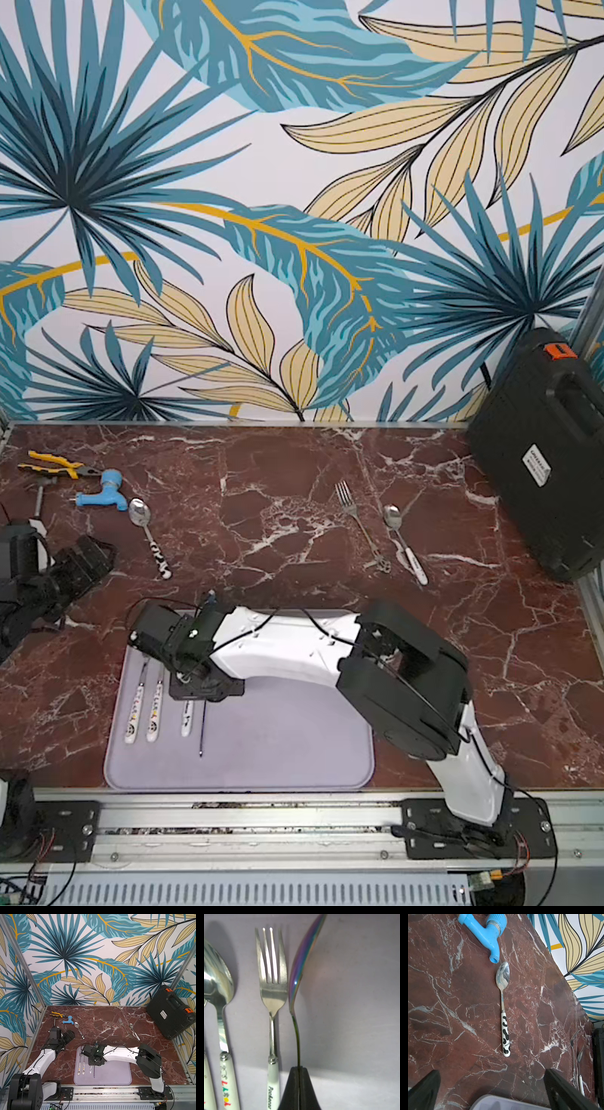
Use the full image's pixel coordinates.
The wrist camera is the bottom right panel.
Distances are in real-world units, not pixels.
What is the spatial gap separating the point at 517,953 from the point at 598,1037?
2.110 ft

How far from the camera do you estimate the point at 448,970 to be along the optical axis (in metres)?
0.17

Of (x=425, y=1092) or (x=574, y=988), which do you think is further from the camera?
(x=574, y=988)

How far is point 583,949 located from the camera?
42.6cm

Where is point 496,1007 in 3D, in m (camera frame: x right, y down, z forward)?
(-0.022, -0.008, 0.226)

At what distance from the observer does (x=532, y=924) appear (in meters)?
0.38

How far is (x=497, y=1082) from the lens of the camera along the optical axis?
21.1 cm

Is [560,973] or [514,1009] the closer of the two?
[514,1009]

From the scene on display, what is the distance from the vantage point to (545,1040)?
34.6 centimetres

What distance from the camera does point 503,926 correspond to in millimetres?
219

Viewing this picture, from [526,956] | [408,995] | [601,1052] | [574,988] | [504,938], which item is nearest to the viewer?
[408,995]

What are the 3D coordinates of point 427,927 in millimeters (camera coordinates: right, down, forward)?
(-118, -118, 149)

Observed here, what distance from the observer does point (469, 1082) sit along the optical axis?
17.3cm

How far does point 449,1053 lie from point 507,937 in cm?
27.3

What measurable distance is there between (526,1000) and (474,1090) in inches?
8.69

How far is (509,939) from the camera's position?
0.28 m

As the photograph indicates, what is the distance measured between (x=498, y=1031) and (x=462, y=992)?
0.331 ft
